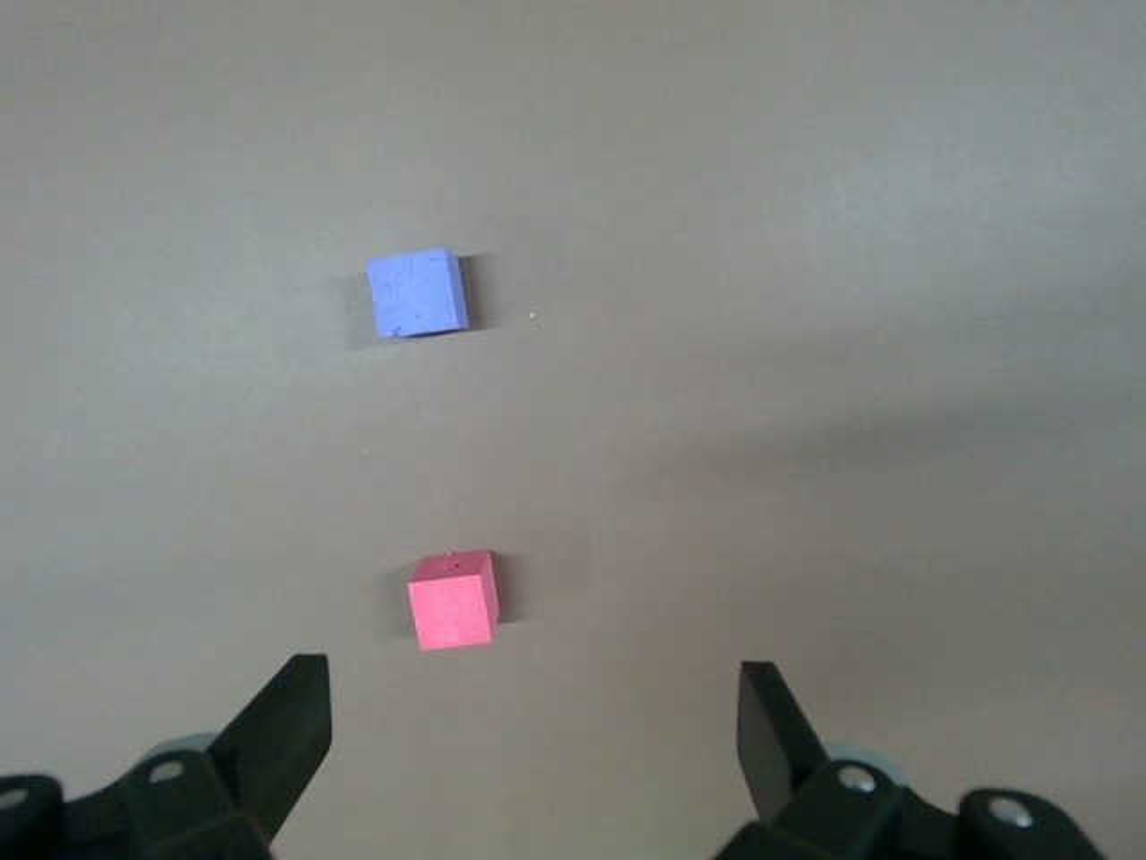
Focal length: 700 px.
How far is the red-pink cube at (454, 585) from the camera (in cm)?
59.6
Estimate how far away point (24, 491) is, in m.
0.60
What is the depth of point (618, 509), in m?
0.61
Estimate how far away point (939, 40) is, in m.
0.55
